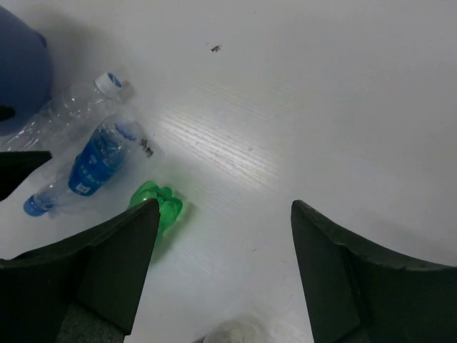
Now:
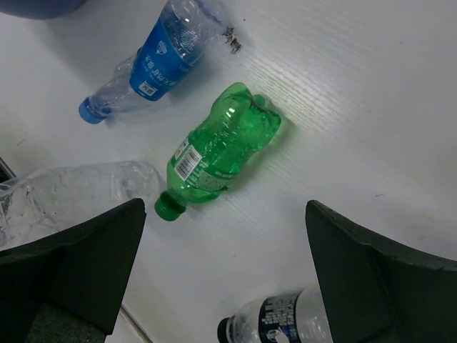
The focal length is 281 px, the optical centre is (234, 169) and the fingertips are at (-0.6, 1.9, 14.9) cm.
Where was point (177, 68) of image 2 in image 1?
[105, 173]
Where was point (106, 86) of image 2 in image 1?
[49, 187]
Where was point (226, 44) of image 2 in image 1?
[143, 151]
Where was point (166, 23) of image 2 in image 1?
[96, 142]
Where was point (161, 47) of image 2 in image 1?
[92, 159]
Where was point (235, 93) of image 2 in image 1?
[147, 188]
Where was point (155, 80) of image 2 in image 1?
[88, 182]
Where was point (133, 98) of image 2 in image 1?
[71, 196]
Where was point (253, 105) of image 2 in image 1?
[159, 196]
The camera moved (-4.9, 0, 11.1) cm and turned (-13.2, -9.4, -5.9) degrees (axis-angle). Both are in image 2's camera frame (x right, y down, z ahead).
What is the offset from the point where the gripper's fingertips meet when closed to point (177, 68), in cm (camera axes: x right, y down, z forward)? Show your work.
Same point in image 1: (105, 173)
Lens distortion: small
Corrected for the turn = (105, 173) rotated by (13.2, 9.4, 5.9) degrees = (158, 98)
Parallax in y = 98 - 68 = 30 px
Pixels from centre = 98 - 169 = -71 px
Depth = (focal length × move down - pixels from centre × move ahead) / parallax = (281 × 0 - (-71) × 11.1) / 30 = (0 - (-788.1)) / 30 = 788.1 / 30 = 26.3 cm
Right of the camera = (x - centre x) × depth / focal length = (177 - 234) × 26.3 / 281 = -5.3 cm
Down from the camera = (y - centre y) × depth / focal length = (68 - 169) × 26.3 / 281 = -9.5 cm
Offset = (right, down, depth) - fingertips = (-5.3, -9.5, 26.3) - (-0.6, 1.9, 14.9) = (-4.7, -11.4, 11.4) cm
Between the fingers? no
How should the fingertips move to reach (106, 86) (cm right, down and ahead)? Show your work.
Same point in image 1: (49, 187)
Lens distortion: small
Corrected for the turn = (49, 187) rotated by (13.2, 9.4, 5.9) degrees = (109, 107)
Parallax in y = 107 - 86 = 21 px
Pixels from centre = 107 - 169 = -62 px
Depth = (focal length × move down - pixels from centre × move ahead) / parallax = (281 × 0 - (-62) × 11.1) / 21 = (0 - (-688.2)) / 21 = 688.2 / 21 = 32.8 cm
Right of the camera ≈ -15.1 cm
Down from the camera ≈ -9.8 cm
Offset = (right, down, depth) - fingertips = (-15.1, -9.8, 32.8) - (-0.6, 1.9, 14.9) = (-14.5, -11.7, 17.9) cm
Between the fingers? no
